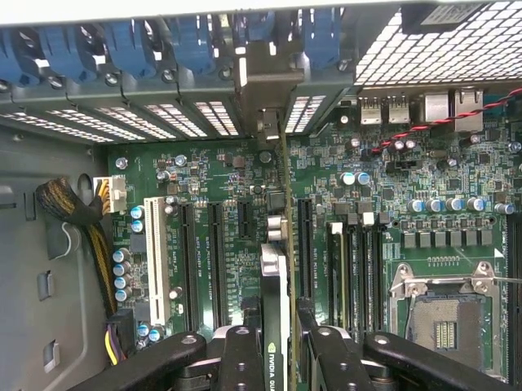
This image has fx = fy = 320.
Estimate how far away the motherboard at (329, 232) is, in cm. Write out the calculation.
True size ≈ 27.5 cm
Edge pixels: (112, 218), (506, 245)
Size in pixels = sqrt((506 - 112)^2 + (245 - 218)^2) = 395 px
Depth = focal length * true size / size in pixels = 320 * 27.5 / 395 = 22.3 cm
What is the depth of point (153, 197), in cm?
22.5
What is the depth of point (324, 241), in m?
0.223
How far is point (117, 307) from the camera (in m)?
0.225
